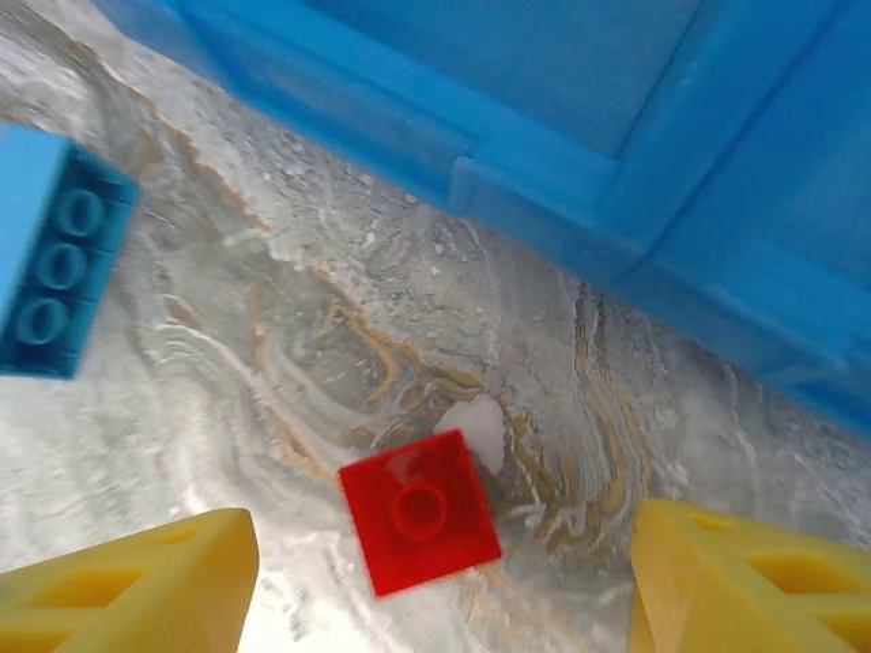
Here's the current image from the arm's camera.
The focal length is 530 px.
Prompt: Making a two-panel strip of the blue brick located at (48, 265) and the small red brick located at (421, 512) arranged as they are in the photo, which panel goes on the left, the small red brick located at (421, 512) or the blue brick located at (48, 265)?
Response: the blue brick

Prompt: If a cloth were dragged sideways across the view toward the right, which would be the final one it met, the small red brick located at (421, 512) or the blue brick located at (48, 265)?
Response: the small red brick

